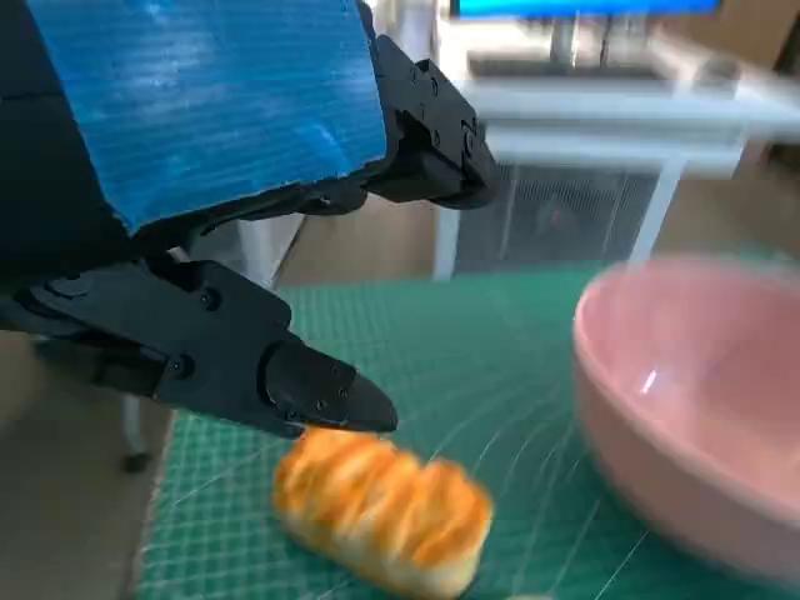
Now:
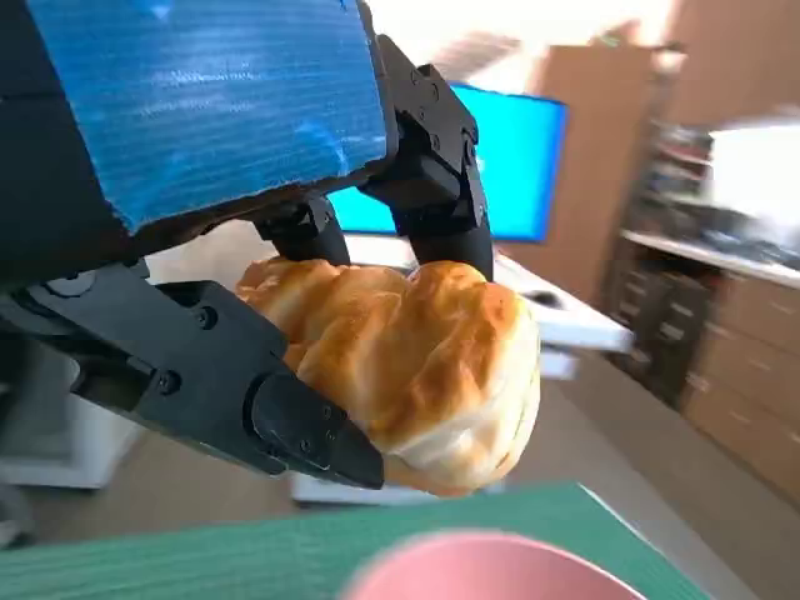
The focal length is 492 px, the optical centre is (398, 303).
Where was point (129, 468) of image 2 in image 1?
[285, 275]
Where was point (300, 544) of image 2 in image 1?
[487, 291]
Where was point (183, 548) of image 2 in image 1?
[389, 292]
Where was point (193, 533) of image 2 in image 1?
[394, 282]
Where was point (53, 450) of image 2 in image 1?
[224, 260]
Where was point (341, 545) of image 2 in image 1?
[524, 293]
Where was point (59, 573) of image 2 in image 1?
[302, 305]
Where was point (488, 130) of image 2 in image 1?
out of view
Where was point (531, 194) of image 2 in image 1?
out of view
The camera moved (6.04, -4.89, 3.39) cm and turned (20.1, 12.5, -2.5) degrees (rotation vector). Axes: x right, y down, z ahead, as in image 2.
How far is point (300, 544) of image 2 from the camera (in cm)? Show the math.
Match in image 1: (487, 291)
Lens distortion: small
With the camera's turn undone = (487, 291) rotated by (-20.1, -12.5, 2.5) degrees = (376, 471)
Disparity in x = 376 - 300 = 76 px
Pixels from centre = 376 - 398 = -22 px
Depth = (focal length · move right - pixels from centre · move ahead) / disparity = (492 · 6.04 - (-22) · 3.39) / 76 = (2971.68 - (-74.58)) / 76 = 3046.26 / 76 = 40.1 cm
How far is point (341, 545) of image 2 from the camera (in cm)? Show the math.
Match in image 1: (524, 293)
Lens distortion: small
With the camera's turn undone = (524, 293) rotated by (-20.1, -12.5, 2.5) degrees = (413, 473)
Disparity in x = 413 - 341 = 72 px
Pixels from centre = 413 - 398 = 15 px
Depth = (focal length · move right - pixels from centre · move ahead) / disparity = (492 · 6.04 - 15 · 3.39) / 72 = (2971.68 - 50.85) / 72 = 2920.83 / 72 = 40.6 cm
